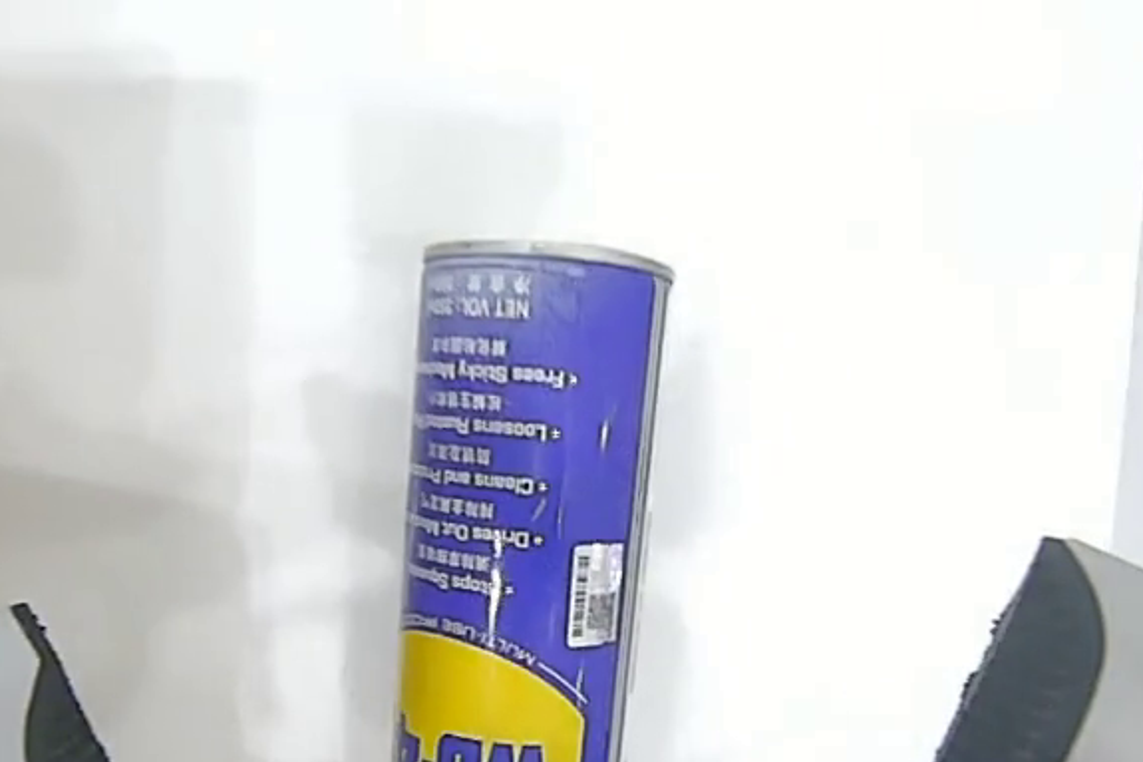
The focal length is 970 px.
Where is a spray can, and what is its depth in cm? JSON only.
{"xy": [517, 573], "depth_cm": 24.0}
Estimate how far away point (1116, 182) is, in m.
0.293
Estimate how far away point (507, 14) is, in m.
0.279
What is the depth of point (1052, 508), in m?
0.310
